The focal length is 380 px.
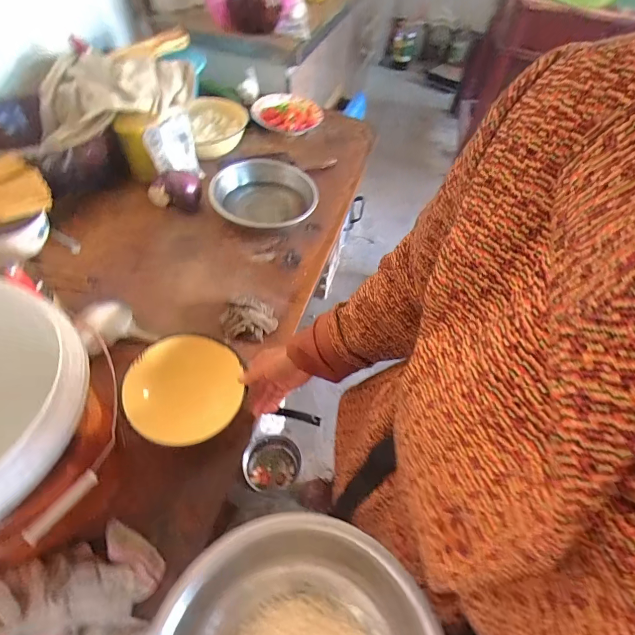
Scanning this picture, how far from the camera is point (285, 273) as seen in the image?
2.659 ft

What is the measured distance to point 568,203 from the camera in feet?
0.574

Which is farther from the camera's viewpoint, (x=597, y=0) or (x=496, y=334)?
(x=597, y=0)

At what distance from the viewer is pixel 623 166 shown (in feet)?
0.518

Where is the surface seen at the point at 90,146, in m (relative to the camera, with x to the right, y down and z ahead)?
(-0.468, -0.353, 0.784)

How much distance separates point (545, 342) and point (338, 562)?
26.0cm

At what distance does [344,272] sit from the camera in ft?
5.521

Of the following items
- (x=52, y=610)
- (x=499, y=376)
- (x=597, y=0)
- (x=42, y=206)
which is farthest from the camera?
(x=597, y=0)

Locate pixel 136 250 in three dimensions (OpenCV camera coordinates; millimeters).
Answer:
(-389, -144, 816)

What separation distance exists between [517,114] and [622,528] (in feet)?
0.700

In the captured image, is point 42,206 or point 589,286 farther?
point 42,206

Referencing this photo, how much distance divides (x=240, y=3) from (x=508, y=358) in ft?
4.072

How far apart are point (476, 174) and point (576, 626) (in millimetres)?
235

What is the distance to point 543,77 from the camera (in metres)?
0.218

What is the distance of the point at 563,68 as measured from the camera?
210 mm

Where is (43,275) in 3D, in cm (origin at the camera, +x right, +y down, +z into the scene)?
(-50.7, -7.8, 70.3)

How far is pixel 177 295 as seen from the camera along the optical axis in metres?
0.759

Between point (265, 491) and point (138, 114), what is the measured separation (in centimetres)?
101.7

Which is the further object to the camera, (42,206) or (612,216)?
(42,206)

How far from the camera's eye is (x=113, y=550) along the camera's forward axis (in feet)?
1.522

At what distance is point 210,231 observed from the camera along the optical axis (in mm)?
835

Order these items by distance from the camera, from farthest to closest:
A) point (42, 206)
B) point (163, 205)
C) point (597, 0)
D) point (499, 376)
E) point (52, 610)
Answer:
point (597, 0) → point (163, 205) → point (42, 206) → point (52, 610) → point (499, 376)

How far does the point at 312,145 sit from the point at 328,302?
64.2 cm
